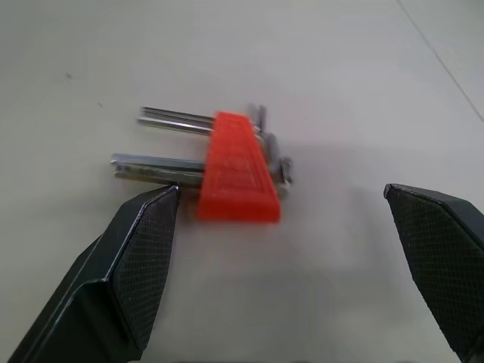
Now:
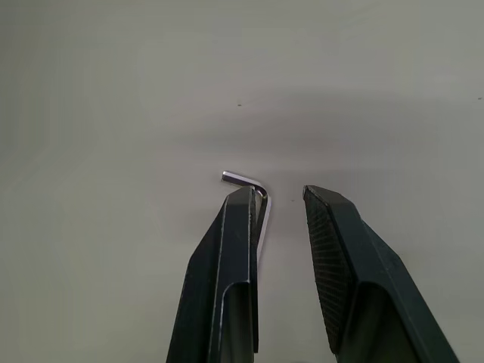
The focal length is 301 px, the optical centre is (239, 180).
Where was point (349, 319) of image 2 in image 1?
on the gripper
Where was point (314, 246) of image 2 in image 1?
on the gripper
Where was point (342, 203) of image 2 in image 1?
on the gripper
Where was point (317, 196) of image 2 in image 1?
on the gripper
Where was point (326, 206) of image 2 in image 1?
on the gripper
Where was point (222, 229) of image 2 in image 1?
on the gripper
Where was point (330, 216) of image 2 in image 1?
on the gripper
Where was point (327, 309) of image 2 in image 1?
on the gripper
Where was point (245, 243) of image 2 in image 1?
on the gripper
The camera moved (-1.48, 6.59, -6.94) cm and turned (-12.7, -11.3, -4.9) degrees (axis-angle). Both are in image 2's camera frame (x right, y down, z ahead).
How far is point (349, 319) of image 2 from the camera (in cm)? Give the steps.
Match in image 1: it moves with the camera, so can't triangulate
Depth by eye ≈ 6.4 cm
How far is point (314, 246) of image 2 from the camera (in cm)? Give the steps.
Match in image 1: it moves with the camera, so can't triangulate
Depth by eye ≈ 8.4 cm
